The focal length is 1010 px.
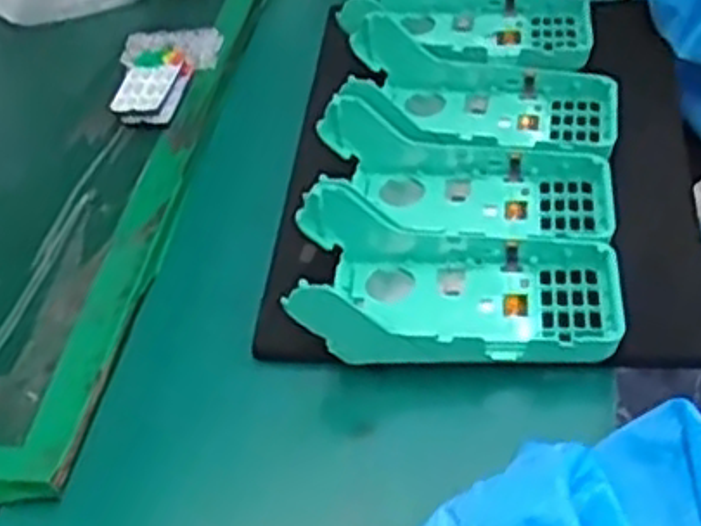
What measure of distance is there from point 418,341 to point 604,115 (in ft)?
0.764

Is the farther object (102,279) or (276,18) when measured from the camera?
(276,18)

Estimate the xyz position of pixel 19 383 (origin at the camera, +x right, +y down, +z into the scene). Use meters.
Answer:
(-0.173, 0.063, 0.539)

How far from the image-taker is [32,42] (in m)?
0.767

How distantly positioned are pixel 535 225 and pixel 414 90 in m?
0.143

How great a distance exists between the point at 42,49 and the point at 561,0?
374 millimetres

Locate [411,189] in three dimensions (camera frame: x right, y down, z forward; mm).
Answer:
(37, -45, 624)

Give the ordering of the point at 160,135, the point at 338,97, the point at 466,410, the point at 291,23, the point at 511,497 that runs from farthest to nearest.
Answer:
the point at 291,23 → the point at 160,135 → the point at 338,97 → the point at 466,410 → the point at 511,497

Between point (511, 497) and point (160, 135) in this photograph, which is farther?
point (160, 135)

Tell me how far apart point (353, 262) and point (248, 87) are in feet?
0.740

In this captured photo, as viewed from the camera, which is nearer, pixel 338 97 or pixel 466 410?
pixel 466 410

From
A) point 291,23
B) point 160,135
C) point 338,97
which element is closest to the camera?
point 338,97

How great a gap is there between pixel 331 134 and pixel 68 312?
18.3 centimetres

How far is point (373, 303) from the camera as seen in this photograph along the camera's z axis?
55.2 cm

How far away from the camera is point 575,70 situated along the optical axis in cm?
67.4

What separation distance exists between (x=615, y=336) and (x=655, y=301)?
3.3cm

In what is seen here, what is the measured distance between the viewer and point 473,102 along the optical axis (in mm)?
671

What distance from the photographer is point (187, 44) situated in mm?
727

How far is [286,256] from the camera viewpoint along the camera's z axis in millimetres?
603

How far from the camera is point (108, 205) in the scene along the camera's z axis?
2.067 ft

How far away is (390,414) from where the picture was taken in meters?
0.541

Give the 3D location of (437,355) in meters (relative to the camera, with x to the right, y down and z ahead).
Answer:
(0.045, 0.048, 0.519)

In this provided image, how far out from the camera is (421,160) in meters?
0.617
